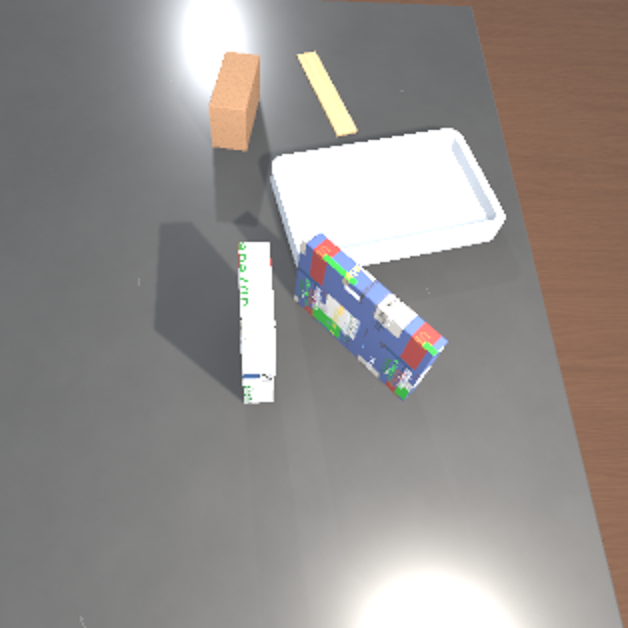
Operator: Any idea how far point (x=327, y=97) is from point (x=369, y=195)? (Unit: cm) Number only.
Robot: 14.7
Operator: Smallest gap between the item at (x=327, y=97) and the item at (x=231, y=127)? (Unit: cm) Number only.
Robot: 6.3
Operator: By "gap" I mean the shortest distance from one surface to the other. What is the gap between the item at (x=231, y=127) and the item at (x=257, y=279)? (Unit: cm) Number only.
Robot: 18.6
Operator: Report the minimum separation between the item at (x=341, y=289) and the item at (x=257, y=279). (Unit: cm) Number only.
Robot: 2.6
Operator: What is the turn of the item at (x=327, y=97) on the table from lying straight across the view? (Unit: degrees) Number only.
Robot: 70
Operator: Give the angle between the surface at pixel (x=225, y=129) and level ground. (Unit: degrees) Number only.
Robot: 90
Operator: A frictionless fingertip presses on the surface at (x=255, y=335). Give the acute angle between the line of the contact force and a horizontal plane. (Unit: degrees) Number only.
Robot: 90
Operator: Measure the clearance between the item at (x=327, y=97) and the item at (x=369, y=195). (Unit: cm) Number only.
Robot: 3.5
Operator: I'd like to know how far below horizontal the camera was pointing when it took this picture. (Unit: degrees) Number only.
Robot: 63
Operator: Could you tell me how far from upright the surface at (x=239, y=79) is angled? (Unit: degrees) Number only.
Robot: 90
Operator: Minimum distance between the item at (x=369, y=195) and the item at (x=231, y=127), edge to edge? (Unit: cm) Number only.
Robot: 4.3
